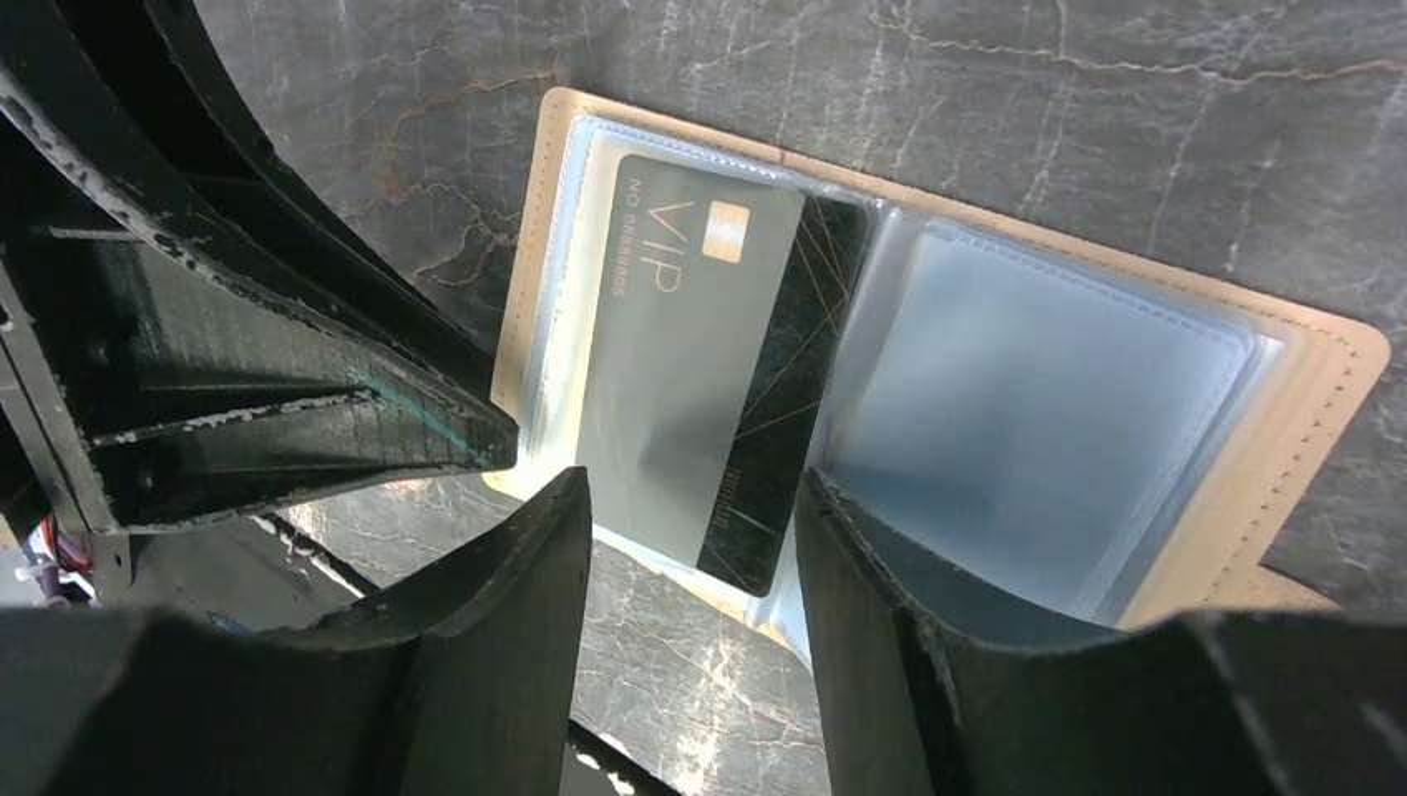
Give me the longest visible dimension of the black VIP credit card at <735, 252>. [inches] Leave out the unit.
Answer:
3.4
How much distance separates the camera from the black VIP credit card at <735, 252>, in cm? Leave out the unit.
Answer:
14.7
